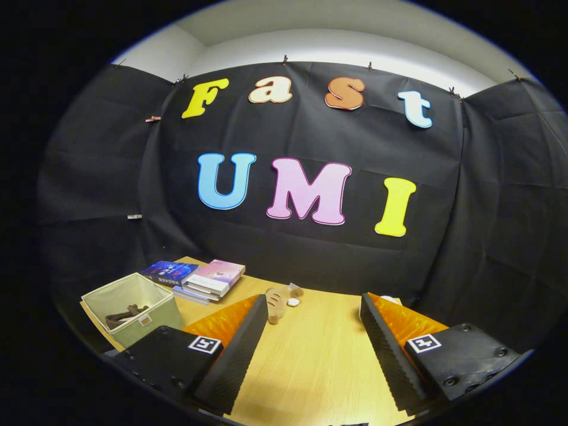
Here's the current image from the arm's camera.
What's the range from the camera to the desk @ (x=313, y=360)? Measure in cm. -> 36.5 cm or so.
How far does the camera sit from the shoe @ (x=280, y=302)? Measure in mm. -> About 618 mm.
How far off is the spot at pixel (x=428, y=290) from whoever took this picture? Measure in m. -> Approximately 0.788 m.
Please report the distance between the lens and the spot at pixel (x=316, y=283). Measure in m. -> I'd say 0.931 m.
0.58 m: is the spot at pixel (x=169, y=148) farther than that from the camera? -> yes
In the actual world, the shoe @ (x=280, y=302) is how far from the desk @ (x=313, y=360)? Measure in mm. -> The distance is about 279 mm.
